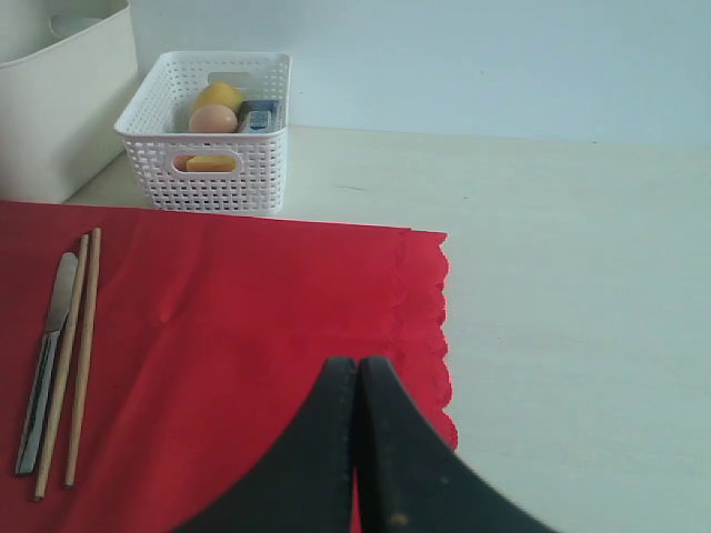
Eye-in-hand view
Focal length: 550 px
Are the camera and the spot at pixel (272, 371) separated by more than 55 cm?
(A) No
(B) Yes

A

how far is the spot at pixel (569, 200) from the spot at pixel (88, 374) in real life
(A) 90.8 cm
(B) 23.4 cm
(C) 46.1 cm

C

Between the spot at pixel (287, 380) and the spot at pixel (173, 262), what's closest to the camera?
(A) the spot at pixel (287, 380)
(B) the spot at pixel (173, 262)

A

30 cm — is the spot at pixel (429, 351) closer than that to the camera?
(A) Yes
(B) No

B

How far is the spot at pixel (272, 371) from the spot at pixel (173, 262)?
(A) 14.4 cm
(B) 24.6 cm

A

